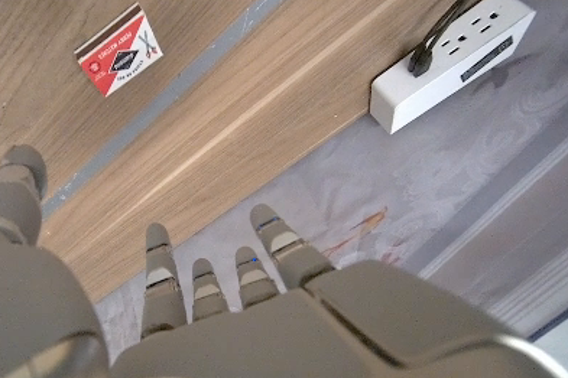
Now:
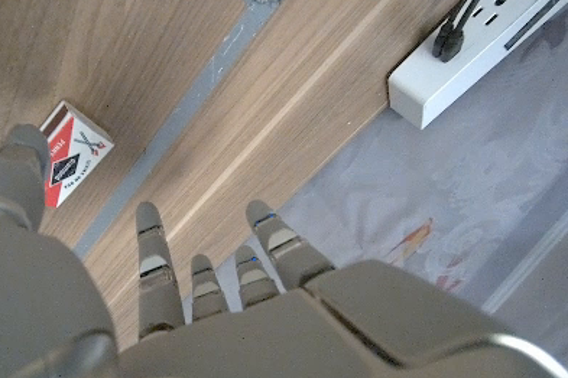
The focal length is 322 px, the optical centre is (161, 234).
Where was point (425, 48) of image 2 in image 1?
[403, 63]
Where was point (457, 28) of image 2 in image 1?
[428, 48]
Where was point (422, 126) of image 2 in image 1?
[392, 130]
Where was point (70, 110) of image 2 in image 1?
[142, 10]
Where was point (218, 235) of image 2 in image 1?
[213, 191]
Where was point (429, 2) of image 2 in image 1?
[411, 25]
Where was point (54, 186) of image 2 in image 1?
[110, 74]
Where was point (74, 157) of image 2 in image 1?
[133, 52]
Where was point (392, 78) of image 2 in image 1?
[375, 83]
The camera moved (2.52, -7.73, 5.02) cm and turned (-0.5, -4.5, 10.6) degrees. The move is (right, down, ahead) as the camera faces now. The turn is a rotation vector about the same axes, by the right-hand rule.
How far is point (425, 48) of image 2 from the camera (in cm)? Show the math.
In image 1: (403, 63)
Lens distortion: small, but non-square pixels can throw off triangulation
Depth by eye ~ 29.9 cm
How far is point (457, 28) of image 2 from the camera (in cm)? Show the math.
In image 1: (428, 48)
Lens distortion: small, but non-square pixels can throw off triangulation
Depth by eye ~ 26.0 cm
